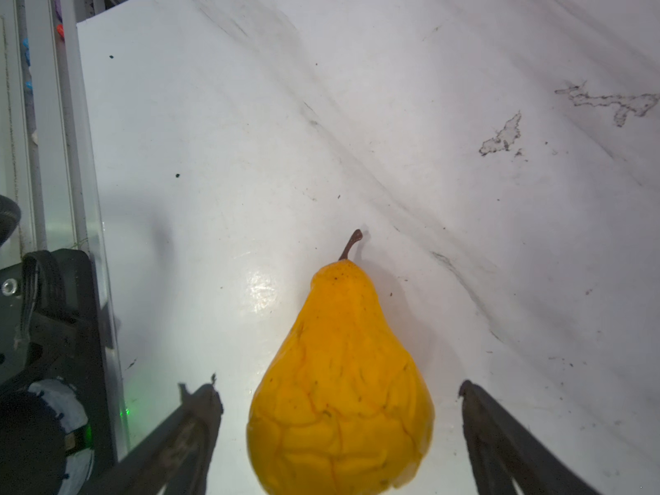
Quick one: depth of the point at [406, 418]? 3.4in
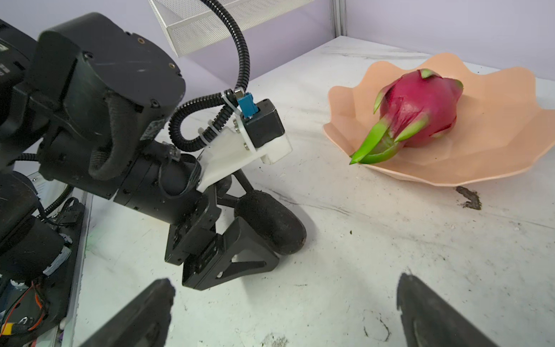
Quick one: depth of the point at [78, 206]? 16.2in
